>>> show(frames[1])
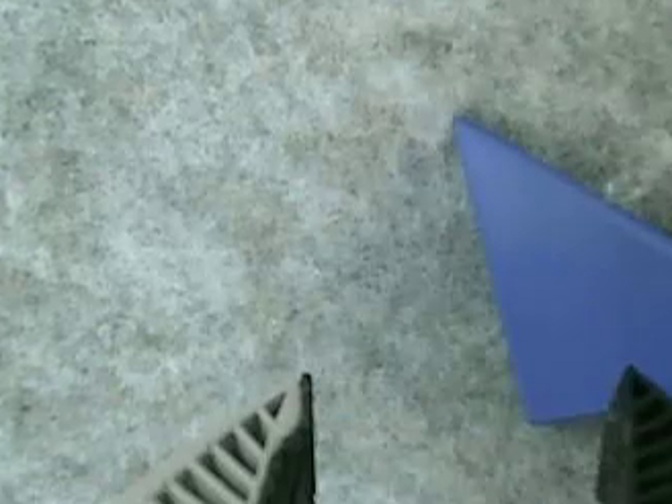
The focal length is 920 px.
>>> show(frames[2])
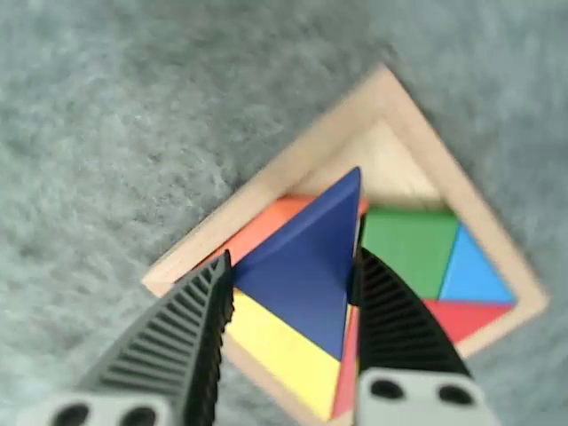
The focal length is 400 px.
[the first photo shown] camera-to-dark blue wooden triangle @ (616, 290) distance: 129 mm.
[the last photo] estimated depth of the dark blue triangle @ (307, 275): 117 mm.
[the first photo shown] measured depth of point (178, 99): 153 mm.
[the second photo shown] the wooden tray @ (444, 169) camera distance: 144 mm.
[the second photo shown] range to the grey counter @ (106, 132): 146 mm.
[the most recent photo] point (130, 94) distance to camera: 141 mm.
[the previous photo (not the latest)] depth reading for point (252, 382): 151 mm.
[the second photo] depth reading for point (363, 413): 69 mm.
